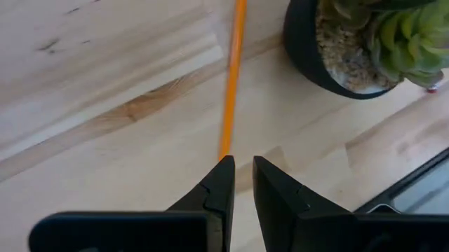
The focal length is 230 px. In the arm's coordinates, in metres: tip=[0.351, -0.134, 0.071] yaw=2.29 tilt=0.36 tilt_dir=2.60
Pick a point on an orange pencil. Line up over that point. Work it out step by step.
Orange pencil: at (228, 120)
Spot straight below the gripper: (203, 128)
Offset right in the image ≈ 0.020 m
Offset up in the image ≈ 0.005 m
Image right, in the arm's axes = (cos(yaw), sin(yaw)) = (cos(2.29), sin(2.29)) = (-0.659, 0.752)
Image up, in the arm's axes = (-sin(yaw), cos(yaw)) = (-0.752, -0.659)
Move = offset right * image right + offset up * image up = 0.020 * (-0.659, 0.752) + 0.005 * (-0.752, -0.659) = (-0.017, 0.012) m
Goal = tip + move = (0.351, -0.134) + (-0.017, 0.012) = (0.334, -0.122) m
Distance to move = sqrt((-0.017)^2 + 0.012^2) = 0.021 m
Lined up already (within 0.02 m)? 0.021 >= 0.02, so no
